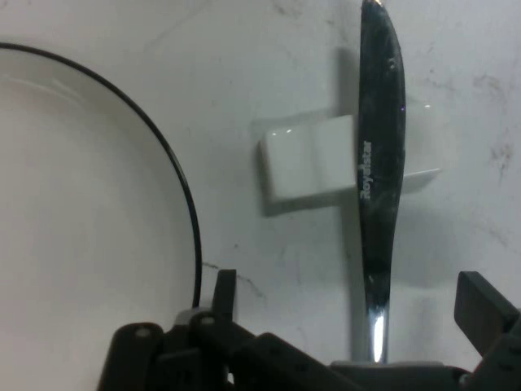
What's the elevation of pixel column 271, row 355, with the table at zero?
4 inches
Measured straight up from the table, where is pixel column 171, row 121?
0 inches
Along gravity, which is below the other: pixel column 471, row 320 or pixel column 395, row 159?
pixel column 395, row 159
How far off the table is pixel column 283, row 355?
4 inches
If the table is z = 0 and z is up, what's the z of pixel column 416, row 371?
4 inches
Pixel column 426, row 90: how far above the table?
0 inches
